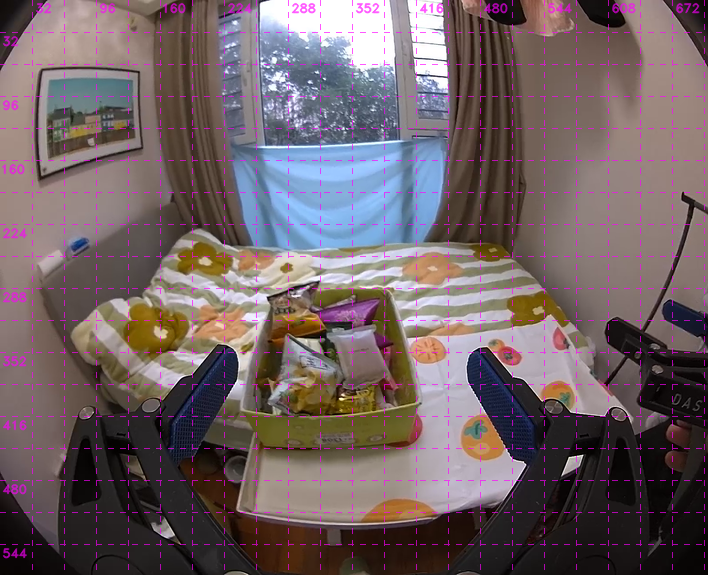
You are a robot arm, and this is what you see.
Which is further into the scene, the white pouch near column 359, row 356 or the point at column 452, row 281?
point at column 452, row 281

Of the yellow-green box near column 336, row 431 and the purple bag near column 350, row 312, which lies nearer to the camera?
yellow-green box

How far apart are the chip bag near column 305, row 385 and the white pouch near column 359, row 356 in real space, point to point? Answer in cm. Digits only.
10.8

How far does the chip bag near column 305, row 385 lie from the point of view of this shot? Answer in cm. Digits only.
32.8

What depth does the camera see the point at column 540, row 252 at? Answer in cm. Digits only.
121.5

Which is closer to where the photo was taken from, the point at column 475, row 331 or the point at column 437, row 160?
point at column 475, row 331

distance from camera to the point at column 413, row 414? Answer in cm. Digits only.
33.7

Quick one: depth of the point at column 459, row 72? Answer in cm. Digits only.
112.8

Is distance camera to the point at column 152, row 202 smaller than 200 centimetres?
yes

